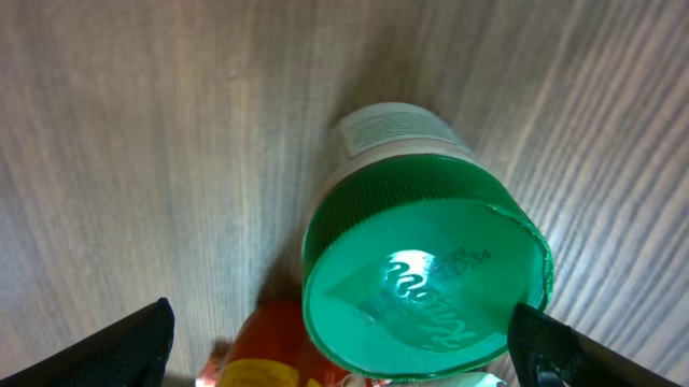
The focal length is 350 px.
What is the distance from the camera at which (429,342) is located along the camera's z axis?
4.01 inches

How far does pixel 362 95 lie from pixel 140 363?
4.91 inches

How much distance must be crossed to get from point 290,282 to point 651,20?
204 millimetres

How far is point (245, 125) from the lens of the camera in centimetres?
17.0

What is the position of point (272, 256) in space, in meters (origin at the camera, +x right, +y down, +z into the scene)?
(-0.040, 0.037, 0.203)

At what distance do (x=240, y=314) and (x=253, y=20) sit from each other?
0.177m

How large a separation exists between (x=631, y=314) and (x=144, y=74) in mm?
278

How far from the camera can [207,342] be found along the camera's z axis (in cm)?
24.9

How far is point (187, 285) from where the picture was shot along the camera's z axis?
0.225 meters

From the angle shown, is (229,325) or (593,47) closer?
(593,47)

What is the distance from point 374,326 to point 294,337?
9.9cm

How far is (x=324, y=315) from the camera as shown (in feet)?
0.325

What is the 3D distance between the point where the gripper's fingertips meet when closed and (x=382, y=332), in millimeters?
16

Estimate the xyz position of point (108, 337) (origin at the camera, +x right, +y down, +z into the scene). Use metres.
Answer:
(-0.047, 0.029, 0.070)

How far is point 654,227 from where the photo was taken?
0.161 metres

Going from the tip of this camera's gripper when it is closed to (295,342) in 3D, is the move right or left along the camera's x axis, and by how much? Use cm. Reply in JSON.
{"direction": "left", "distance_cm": 2.4}

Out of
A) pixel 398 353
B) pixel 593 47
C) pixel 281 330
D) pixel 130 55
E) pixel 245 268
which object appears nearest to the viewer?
pixel 398 353

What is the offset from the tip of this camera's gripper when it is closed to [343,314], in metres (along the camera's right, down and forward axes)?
(0.001, 0.000, 0.004)

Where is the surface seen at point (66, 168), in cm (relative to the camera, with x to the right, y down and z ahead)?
(-15.8, -1.4, 19.8)

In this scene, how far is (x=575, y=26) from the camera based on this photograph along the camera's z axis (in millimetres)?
131

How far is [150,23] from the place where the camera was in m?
0.155

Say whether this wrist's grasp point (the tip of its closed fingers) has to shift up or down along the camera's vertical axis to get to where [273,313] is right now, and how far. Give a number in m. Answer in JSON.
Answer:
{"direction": "down", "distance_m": 0.035}

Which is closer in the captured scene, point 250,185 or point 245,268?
point 250,185

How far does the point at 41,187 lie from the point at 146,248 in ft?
0.232

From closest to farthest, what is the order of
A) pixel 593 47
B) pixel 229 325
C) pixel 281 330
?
pixel 593 47 → pixel 281 330 → pixel 229 325

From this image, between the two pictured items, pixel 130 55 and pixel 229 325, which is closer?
pixel 130 55

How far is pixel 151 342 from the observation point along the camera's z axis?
0.083 metres
